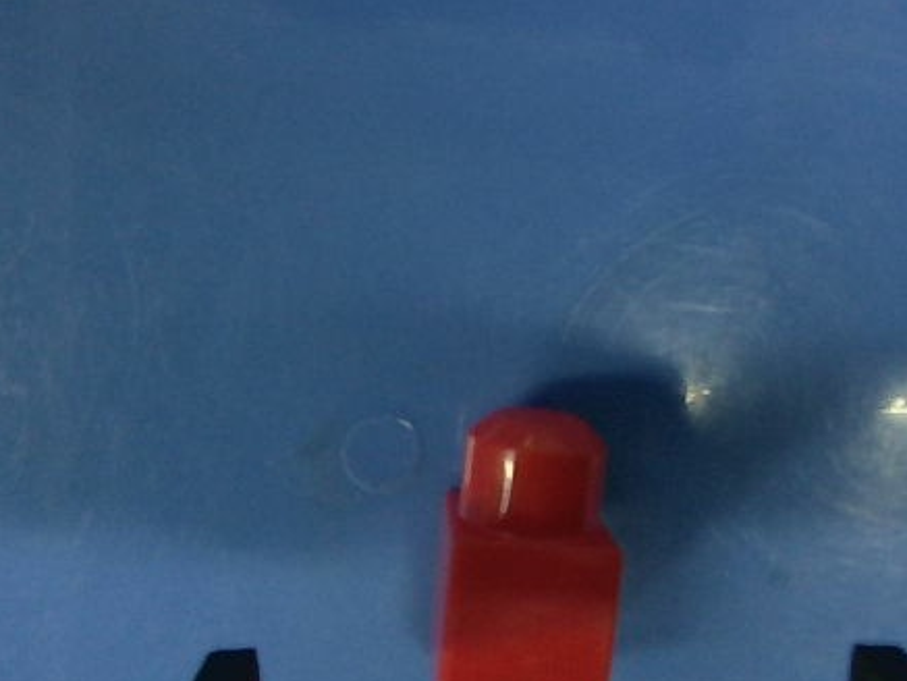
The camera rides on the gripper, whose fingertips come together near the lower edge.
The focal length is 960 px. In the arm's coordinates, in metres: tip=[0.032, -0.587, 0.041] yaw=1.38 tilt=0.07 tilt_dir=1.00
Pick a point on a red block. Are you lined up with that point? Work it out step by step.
Red block: pixel (528, 594)
Where the gripper would land: (550, 629)
Error right in the image ≈ -0.003 m
Error up in the image ≈ 0.006 m
Image right, in the arm's axes = (cos(yaw), sin(yaw)) = (cos(1.38), sin(1.38)) = (0.190, 0.982)
Image up, in the arm's axes = (-sin(yaw), cos(yaw)) = (-0.982, 0.190)
Move = error right × image right + error up × image up = -0.003 × (0.190, 0.982) + 0.006 × (-0.982, 0.190) = (-0.006, -0.002) m
Goal = tip + move = (0.032, -0.587) + (-0.006, -0.002) = (0.026, -0.589) m
Length of the move = √((-0.006)² + (-0.002)²) = 0.006 m
Lined up (within 0.02 m)? 0.006 < 0.02, so yes
